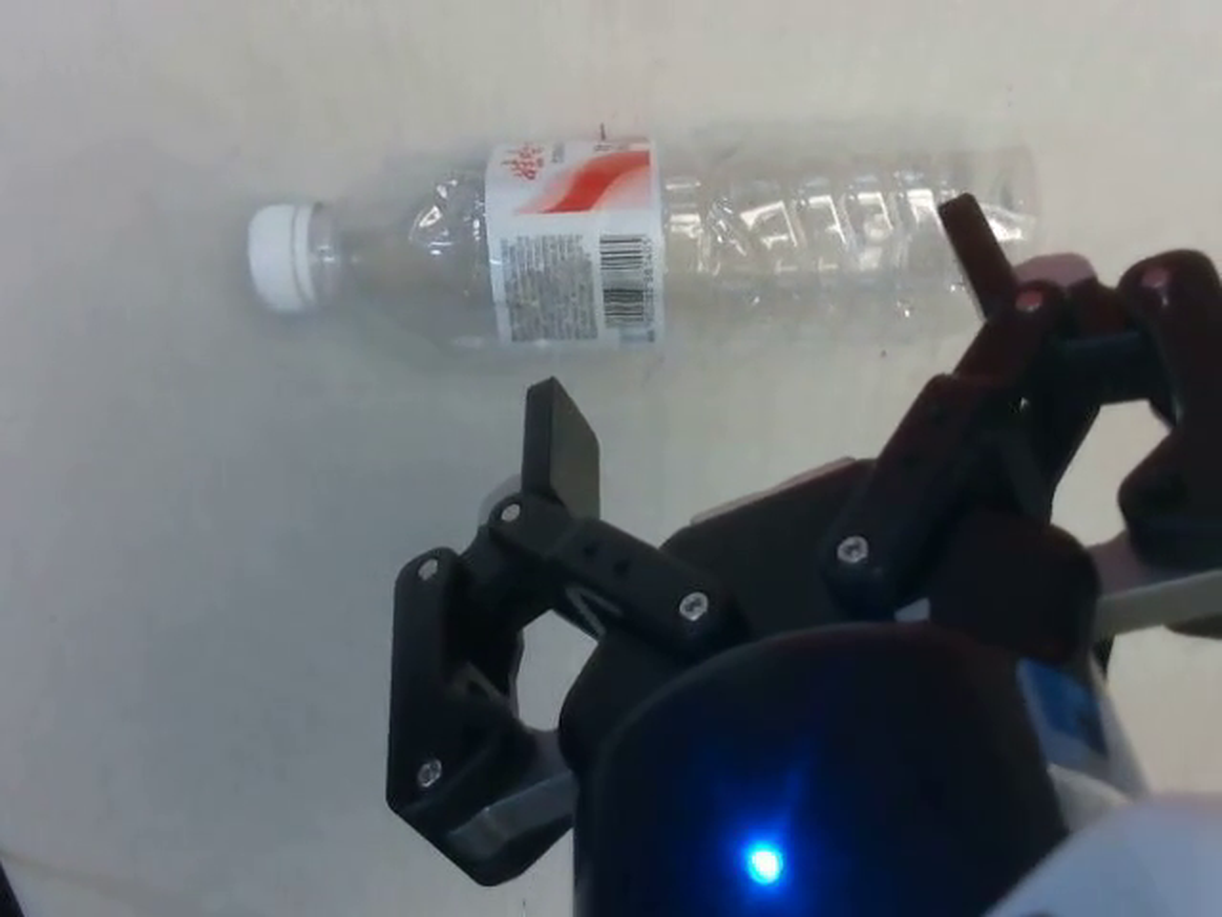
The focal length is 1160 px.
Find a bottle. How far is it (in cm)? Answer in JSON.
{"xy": [650, 241], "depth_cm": 31.7}
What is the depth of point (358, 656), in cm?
47.7
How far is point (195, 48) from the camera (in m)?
0.35
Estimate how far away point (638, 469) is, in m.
0.43
